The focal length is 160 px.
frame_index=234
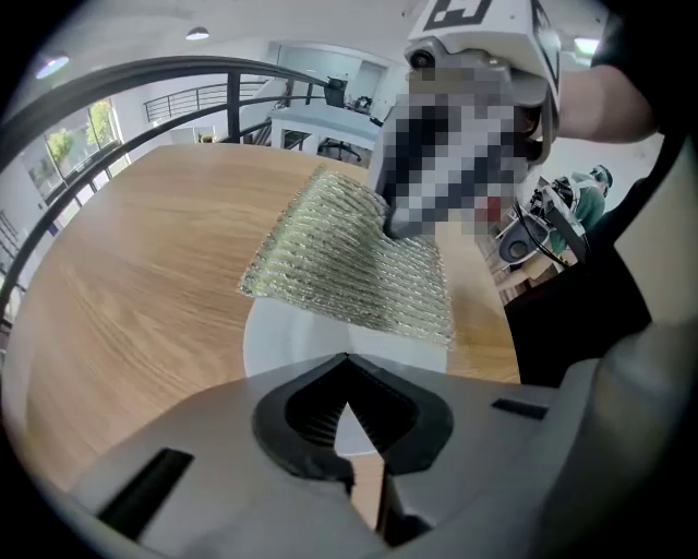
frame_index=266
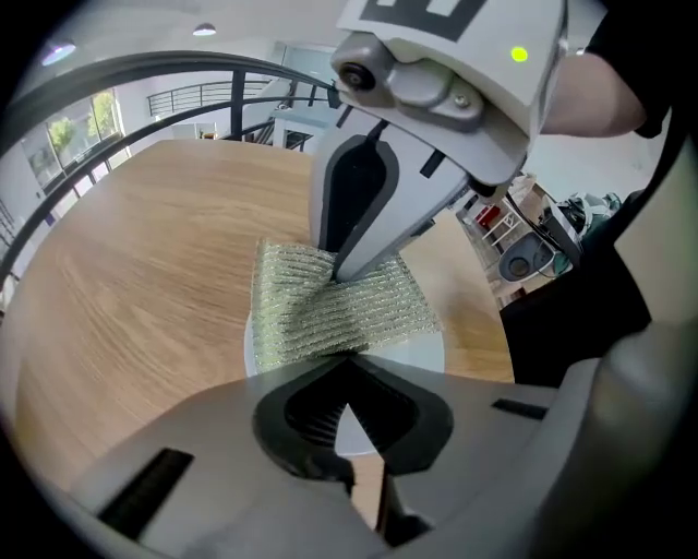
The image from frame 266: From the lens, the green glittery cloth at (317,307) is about 10.2 cm away.
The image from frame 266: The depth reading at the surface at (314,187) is 11.1 cm.
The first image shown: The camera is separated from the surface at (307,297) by 7.1 cm.
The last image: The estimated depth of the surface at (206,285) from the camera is 10.6 cm.
